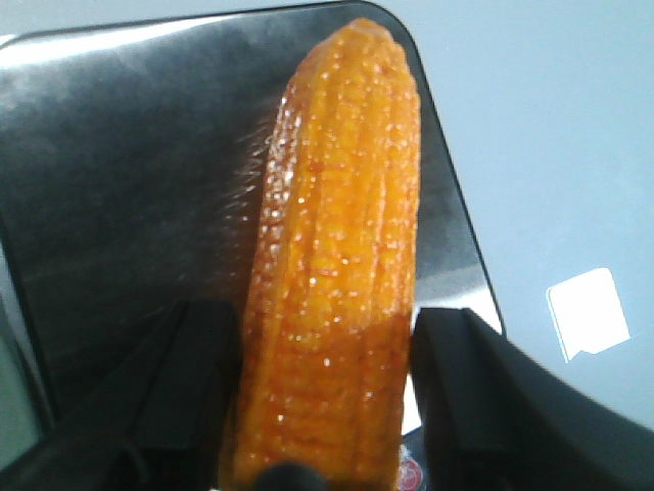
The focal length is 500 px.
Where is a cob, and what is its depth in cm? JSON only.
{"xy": [327, 322], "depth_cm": 10.2}
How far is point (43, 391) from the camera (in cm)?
12.3
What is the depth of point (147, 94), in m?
0.14
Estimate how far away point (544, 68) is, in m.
0.25
